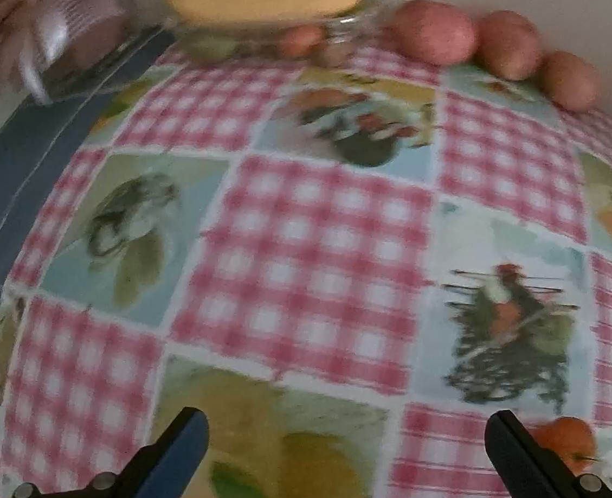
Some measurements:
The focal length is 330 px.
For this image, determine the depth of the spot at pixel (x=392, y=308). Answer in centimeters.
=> Approx. 16.4 cm
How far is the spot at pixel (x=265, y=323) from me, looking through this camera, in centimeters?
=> Approx. 16.3 cm
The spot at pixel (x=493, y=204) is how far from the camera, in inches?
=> Approx. 7.6 in
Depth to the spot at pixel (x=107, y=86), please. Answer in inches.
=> Approx. 11.7 in
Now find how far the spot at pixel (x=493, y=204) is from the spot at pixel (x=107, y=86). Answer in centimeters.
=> Approx. 39.6 cm
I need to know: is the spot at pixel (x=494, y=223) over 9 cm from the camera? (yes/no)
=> Yes
